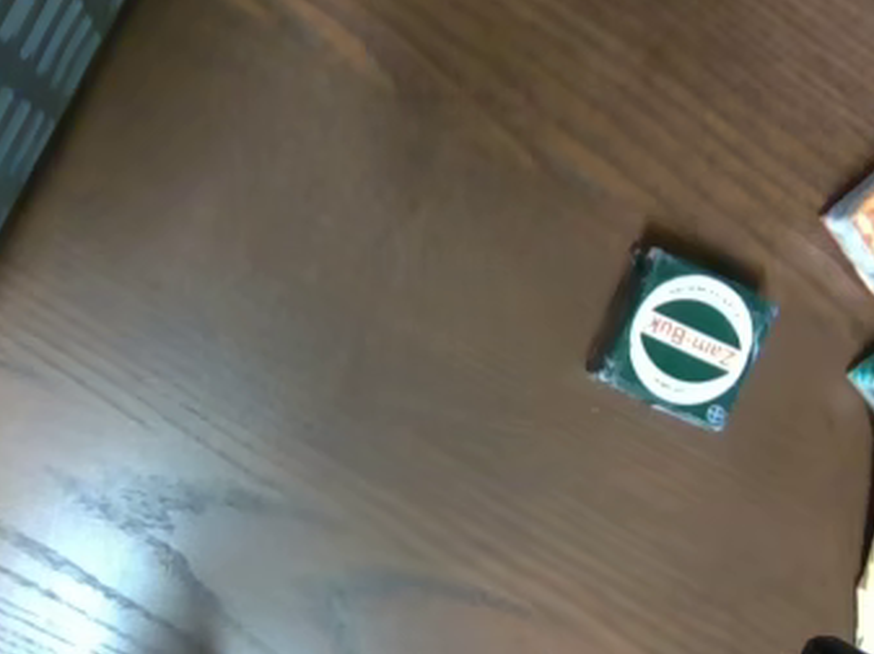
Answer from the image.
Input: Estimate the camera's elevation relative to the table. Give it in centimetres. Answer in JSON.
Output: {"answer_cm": 37.6}
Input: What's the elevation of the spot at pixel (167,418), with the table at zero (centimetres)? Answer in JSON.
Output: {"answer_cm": 0.0}
